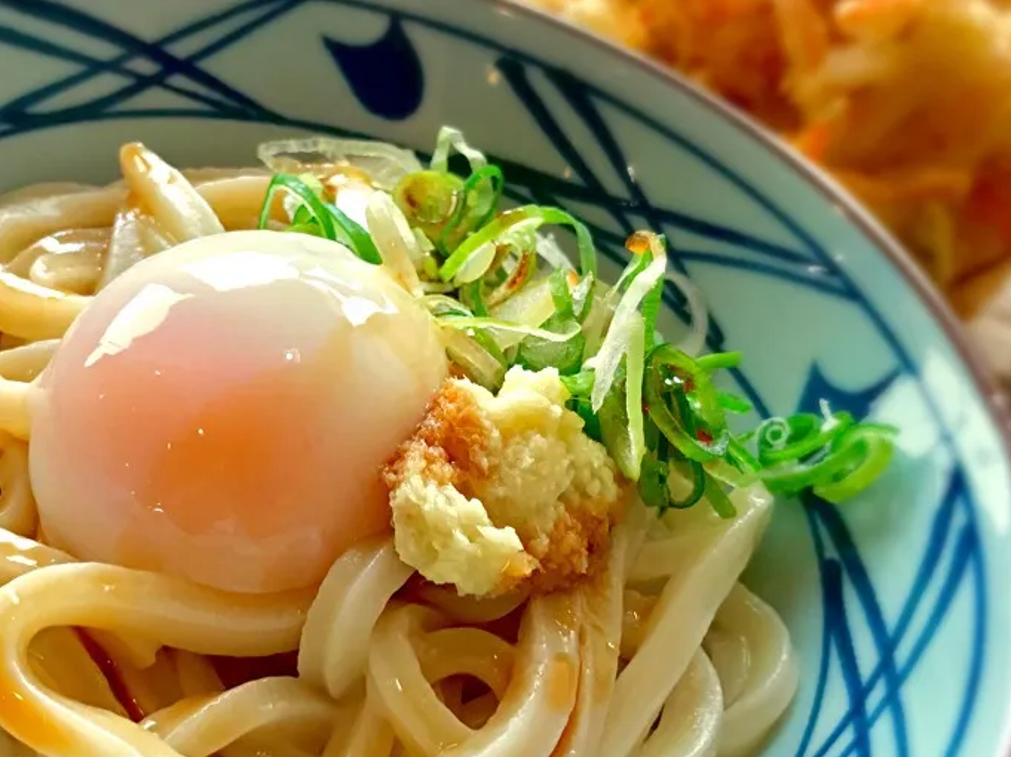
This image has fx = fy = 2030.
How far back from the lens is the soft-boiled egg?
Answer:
8.8 in
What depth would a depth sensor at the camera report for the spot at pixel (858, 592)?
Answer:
9.5 in
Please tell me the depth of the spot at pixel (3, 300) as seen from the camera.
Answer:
9.8 in
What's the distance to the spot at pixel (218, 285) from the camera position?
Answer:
9.0 in
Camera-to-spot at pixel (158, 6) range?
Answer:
11.1 in
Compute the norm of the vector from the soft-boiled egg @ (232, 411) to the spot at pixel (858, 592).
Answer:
3.1 in
